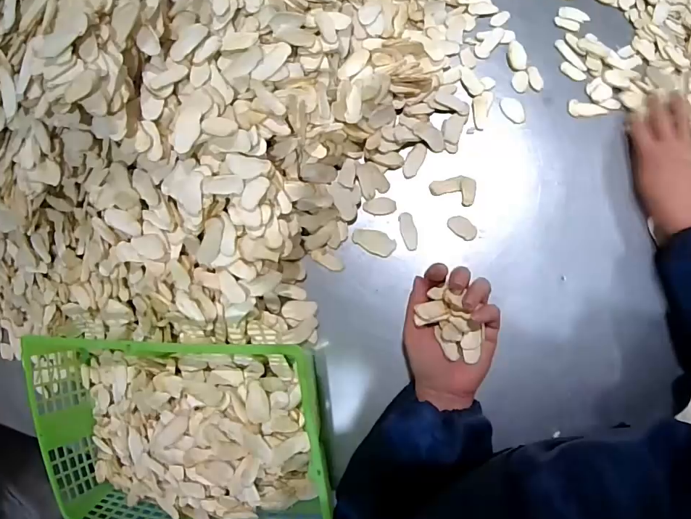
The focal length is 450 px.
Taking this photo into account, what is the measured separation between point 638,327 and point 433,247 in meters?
0.241

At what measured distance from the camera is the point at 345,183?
1.478ft

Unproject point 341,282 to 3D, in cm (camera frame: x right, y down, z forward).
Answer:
(-0.4, 2.3, 45.4)

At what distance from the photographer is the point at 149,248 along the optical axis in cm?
39.8

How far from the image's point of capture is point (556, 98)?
0.439m

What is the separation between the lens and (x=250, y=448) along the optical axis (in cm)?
39.3

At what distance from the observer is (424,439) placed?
36.6 centimetres

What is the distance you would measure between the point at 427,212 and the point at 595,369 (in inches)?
9.64

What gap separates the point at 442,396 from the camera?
0.385m

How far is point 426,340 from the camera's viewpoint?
38.8 centimetres

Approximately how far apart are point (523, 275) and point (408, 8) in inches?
12.90

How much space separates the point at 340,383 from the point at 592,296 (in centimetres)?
27.8

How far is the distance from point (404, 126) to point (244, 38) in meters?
0.193

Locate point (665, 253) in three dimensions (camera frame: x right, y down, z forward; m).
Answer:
(0.335, -0.003, 0.387)

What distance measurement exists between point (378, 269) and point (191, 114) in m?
0.235

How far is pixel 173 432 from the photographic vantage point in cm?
38.1

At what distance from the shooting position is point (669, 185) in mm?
364

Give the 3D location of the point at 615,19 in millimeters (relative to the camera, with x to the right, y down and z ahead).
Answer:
(334, -323, 446)
